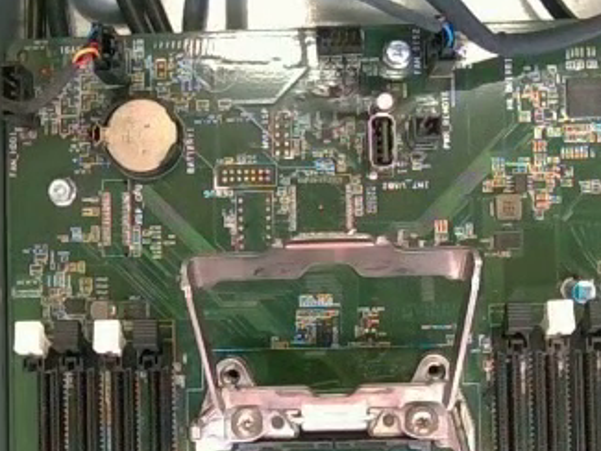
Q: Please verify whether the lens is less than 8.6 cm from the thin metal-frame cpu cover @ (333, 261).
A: no
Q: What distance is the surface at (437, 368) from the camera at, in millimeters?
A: 198 mm
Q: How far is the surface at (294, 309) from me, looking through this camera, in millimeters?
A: 201 mm
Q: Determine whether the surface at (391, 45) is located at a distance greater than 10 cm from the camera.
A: yes
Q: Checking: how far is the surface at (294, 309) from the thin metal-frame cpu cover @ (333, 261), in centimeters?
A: 1.7 cm
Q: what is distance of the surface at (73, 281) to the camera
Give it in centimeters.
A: 20.4 cm
